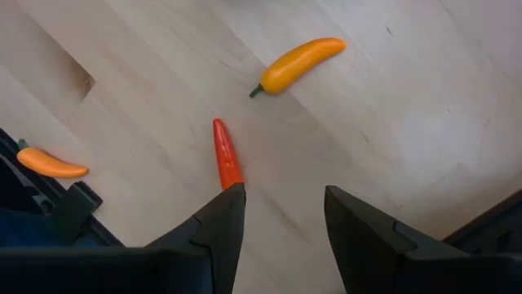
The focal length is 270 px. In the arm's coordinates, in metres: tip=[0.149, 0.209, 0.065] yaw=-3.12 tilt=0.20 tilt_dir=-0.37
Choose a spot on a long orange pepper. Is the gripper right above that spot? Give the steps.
Long orange pepper: pixel (229, 168)
Going straight down, the gripper lands at: (298, 147)
Gap right in the image ≈ -0.045 m
Gap up in the image ≈ -0.014 m
Image right, in the arm's axes = (cos(yaw), sin(yaw)) = (cos(-3.12), sin(-3.12)) = (-1.000, -0.022)
Image up, in the arm's axes = (-sin(yaw), cos(yaw)) = (0.022, -1.000)
Move = gap right × image right + gap up × image up = -0.045 × (-1.000, -0.022) + (-0.014) × (0.022, -1.000) = (0.045, 0.015) m
New position = tip + move = (0.149, 0.209) + (0.045, 0.015) = (0.194, 0.224) m
Distance to move = √(0.045² + 0.015²) = 0.047 m
Lined up (within 0.02 m)? 0.047 ≥ 0.02, so no
